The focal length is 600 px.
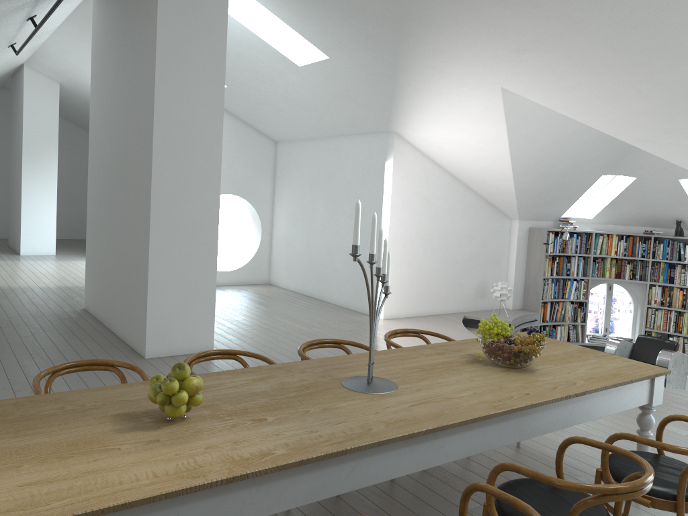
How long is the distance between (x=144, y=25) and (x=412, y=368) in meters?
4.58

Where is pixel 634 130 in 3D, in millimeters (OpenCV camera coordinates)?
(2798, -1061, 5735)

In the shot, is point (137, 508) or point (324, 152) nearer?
point (137, 508)

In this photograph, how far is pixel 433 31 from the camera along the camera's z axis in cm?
549

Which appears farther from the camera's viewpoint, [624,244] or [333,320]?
[624,244]

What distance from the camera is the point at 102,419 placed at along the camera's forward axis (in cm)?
221

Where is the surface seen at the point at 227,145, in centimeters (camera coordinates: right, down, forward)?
(-203, -164, 1035)

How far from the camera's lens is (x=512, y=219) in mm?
9760

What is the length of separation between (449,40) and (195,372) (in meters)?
3.85

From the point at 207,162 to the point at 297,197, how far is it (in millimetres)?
4353

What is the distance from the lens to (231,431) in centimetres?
217

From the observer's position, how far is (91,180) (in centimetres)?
768

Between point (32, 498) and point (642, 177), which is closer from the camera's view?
point (32, 498)

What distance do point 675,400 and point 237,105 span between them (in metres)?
7.44

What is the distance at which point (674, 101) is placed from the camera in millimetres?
5066

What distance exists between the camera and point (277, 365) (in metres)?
3.04

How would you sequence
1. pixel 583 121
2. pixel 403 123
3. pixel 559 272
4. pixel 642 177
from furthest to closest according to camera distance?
pixel 559 272
pixel 642 177
pixel 403 123
pixel 583 121

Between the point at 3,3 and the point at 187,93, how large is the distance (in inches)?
72.3

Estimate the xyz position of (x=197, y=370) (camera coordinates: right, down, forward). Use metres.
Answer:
(-1.36, 1.21, 5.51)

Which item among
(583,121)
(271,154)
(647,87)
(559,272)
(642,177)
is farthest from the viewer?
(271,154)

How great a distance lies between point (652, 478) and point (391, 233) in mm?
6236

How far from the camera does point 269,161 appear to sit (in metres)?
10.8

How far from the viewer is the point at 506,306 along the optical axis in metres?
9.85
